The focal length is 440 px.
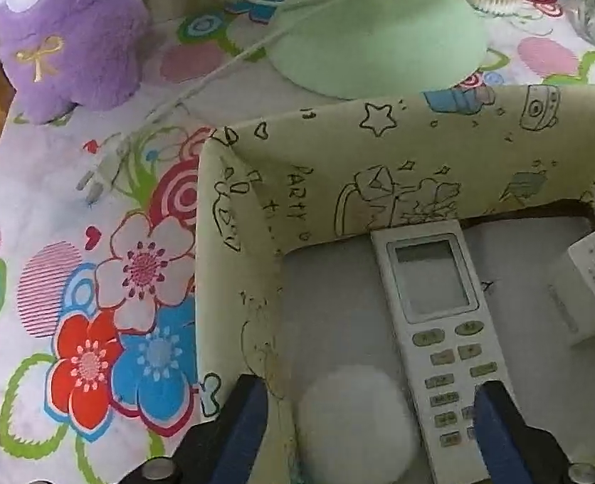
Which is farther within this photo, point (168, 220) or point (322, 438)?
point (168, 220)

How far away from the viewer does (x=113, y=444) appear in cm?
20.3

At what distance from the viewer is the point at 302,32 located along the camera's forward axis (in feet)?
0.99

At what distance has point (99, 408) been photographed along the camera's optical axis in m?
0.21

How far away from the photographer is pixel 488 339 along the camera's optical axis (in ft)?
0.56

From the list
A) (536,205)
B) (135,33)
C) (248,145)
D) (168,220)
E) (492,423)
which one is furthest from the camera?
(135,33)

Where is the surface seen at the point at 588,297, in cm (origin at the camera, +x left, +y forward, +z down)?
(-12.0, 15.1, 2.2)

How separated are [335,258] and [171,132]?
162 millimetres

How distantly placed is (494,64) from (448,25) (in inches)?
1.83

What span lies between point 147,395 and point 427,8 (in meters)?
0.33

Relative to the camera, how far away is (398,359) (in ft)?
0.64

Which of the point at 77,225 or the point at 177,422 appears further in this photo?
the point at 77,225

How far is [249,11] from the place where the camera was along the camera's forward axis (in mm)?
361

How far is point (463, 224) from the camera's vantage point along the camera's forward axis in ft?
0.71

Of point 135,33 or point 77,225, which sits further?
point 135,33

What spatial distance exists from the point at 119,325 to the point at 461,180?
0.650 feet

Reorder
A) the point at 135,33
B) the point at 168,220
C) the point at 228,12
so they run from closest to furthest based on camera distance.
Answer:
the point at 168,220
the point at 135,33
the point at 228,12

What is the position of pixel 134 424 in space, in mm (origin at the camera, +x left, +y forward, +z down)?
(90, 207, 94)

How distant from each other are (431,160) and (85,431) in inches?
8.92

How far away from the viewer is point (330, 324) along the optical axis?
0.21 metres

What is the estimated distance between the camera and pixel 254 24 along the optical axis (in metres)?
0.35

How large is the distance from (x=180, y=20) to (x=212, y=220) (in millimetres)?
323

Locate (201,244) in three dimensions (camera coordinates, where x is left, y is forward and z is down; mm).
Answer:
(30, 136, 1)
